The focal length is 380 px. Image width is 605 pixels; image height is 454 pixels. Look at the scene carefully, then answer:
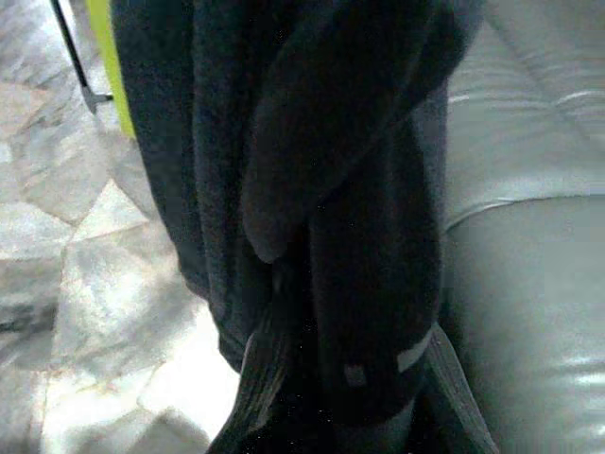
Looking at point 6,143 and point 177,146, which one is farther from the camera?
point 6,143

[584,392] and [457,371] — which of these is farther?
[584,392]

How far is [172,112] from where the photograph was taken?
0.070 meters

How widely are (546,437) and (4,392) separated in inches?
30.74

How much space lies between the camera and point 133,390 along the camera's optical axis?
25.22 inches

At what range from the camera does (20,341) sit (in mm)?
681

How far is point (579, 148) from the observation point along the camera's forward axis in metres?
0.444

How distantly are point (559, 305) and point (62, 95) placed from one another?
1.192 m

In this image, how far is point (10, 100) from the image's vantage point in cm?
100.6

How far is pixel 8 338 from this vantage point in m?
0.683

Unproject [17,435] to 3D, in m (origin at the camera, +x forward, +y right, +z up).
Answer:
(0.606, -0.454, -0.340)

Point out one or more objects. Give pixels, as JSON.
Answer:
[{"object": "black garment", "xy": [311, 188]}]

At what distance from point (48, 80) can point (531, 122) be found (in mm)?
1183

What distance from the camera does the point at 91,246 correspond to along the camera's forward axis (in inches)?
30.96

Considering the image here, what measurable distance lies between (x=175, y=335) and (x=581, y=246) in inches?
24.72

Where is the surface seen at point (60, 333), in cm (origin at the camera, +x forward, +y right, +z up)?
(69.0, -44.3, -20.3)

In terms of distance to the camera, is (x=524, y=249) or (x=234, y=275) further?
(x=524, y=249)

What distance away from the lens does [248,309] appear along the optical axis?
0.082 m
